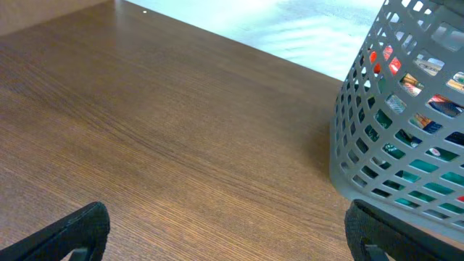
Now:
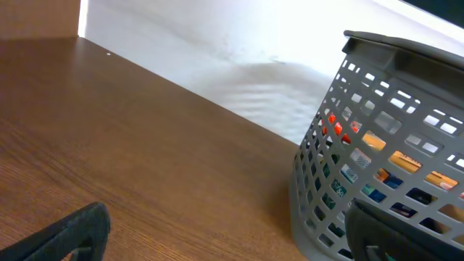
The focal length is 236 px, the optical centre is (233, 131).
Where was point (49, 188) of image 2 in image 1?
[118, 146]
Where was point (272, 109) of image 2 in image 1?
[313, 45]
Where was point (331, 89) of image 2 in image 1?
[377, 19]
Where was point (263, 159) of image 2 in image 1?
[303, 102]
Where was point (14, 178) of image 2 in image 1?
[93, 140]
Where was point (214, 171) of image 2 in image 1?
[253, 119]
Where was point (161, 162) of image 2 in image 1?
[203, 116]
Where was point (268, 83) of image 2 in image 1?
[308, 17]
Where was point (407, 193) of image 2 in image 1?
[447, 138]
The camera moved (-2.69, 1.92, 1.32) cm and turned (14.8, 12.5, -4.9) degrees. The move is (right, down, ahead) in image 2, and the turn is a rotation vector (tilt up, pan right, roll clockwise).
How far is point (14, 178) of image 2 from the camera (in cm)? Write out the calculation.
In image 1: (93, 140)
Lens distortion: small
With the camera's turn undone = (93, 140) rotated by (-14.8, -12.5, 4.9) degrees = (0, 193)
Parallax in y = 193 - 178 = 15 px
Pixels from centre = 193 - 131 = 62 px
Depth = (focal length × move down - pixels from centre × move ahead) / parallax = (236 × 1.92 - 62 × 1.32) / 15 = (453.12 - 81.84) / 15 = 371.28 / 15 = 24.8 cm
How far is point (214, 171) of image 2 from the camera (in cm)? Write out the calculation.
In image 1: (253, 119)
Lens distortion: small
With the camera's turn undone = (253, 119) rotated by (-14.8, -12.5, 4.9) degrees = (199, 181)
Parallax in x = 199 - 214 = -15 px
Pixels from centre = 199 - 233 = -34 px
Depth = (focal length × move right - pixels from centre × move ahead) / parallax = (236 × (-2.69) - (-34) × 1.32) / (-15) = (-634.84 - (-44.88)) / (-15) = -589.96 / (-15) = 39.3 cm
